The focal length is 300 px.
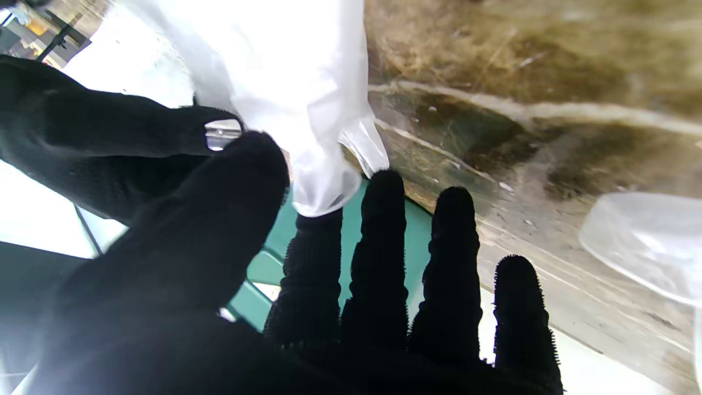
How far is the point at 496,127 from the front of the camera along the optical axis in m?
0.096

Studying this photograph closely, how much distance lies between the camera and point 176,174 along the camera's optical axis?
164mm

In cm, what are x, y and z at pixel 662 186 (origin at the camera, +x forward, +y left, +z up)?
(7.5, -7.8, 0.4)

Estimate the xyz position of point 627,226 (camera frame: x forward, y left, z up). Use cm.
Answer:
(8.8, -8.0, -0.7)

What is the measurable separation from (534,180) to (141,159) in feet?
0.576

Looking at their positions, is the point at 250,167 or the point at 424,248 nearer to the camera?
the point at 250,167

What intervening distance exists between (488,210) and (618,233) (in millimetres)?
76

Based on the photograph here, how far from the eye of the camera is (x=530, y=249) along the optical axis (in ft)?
0.597

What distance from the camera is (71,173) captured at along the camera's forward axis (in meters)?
0.132

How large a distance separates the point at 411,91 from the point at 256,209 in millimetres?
70

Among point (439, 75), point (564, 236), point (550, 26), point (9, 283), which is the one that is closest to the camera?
point (550, 26)

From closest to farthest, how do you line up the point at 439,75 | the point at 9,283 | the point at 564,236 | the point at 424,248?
the point at 439,75 → the point at 564,236 → the point at 424,248 → the point at 9,283

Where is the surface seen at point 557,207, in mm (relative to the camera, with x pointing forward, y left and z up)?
(117, -79, -2)

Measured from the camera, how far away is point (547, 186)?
0.355 feet

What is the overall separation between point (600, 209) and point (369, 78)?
89 mm

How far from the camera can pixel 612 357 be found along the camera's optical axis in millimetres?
406

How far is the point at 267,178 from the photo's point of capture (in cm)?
7.2

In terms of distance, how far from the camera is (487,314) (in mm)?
512

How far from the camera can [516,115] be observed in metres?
0.085

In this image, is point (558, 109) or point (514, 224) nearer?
point (558, 109)

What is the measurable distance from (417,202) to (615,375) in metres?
0.429

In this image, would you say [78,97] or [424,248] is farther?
[424,248]

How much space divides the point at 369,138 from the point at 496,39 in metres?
0.092
